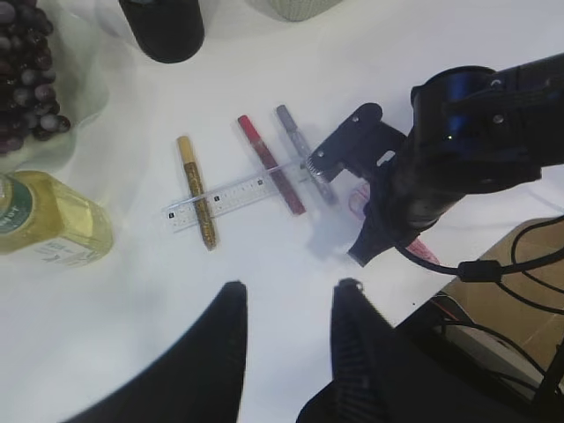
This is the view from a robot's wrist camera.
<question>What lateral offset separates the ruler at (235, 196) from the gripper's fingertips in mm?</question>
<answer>Left: 56 millimeters.</answer>
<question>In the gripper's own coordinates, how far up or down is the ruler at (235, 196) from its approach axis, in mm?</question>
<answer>Down: 96 millimeters.</answer>
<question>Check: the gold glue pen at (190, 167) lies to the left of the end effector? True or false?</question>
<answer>True.</answer>
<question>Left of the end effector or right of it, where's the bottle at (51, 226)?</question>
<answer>Left.</answer>
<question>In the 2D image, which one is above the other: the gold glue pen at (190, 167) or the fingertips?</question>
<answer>The gold glue pen at (190, 167).</answer>
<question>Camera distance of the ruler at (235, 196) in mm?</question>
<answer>About 474 millimeters.</answer>
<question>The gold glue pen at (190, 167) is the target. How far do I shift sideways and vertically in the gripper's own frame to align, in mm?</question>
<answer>Left: 105 millimeters / down: 67 millimeters.</answer>
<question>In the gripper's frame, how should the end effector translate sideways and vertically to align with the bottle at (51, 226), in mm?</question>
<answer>Left: 178 millimeters / down: 67 millimeters.</answer>
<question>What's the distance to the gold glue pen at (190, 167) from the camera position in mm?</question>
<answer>About 472 millimeters.</answer>
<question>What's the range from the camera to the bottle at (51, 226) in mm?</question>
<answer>About 330 millimeters.</answer>
